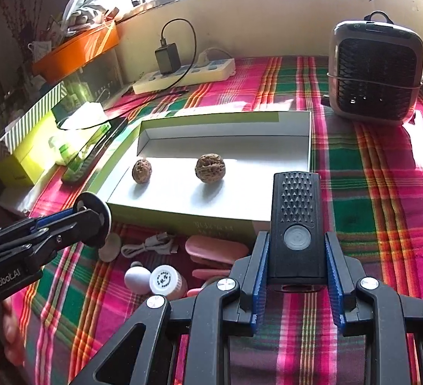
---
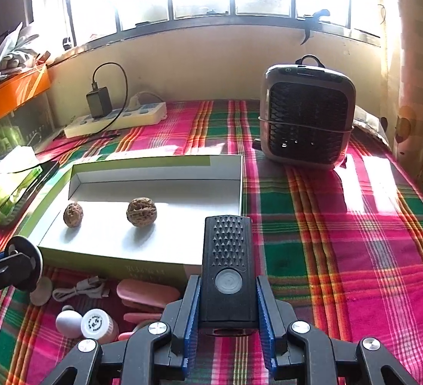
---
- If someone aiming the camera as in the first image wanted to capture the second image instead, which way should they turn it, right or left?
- right
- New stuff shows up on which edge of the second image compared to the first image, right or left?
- right
